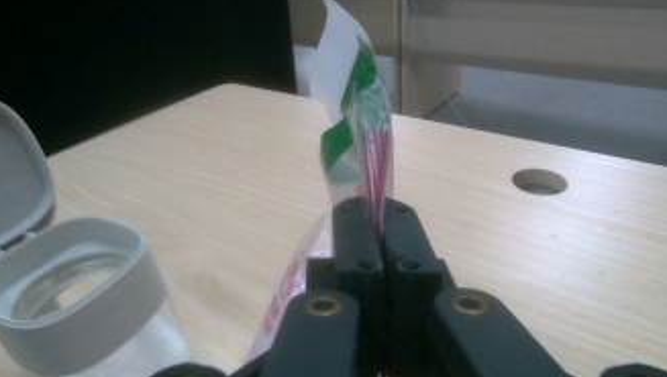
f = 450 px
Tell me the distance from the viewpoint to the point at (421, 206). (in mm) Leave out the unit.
409
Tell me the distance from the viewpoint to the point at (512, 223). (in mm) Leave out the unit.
381
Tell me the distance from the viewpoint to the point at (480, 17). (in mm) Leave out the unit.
1524
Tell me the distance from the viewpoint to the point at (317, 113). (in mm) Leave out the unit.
606
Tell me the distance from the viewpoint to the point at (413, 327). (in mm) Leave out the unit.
77
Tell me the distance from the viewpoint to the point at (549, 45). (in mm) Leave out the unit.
1439
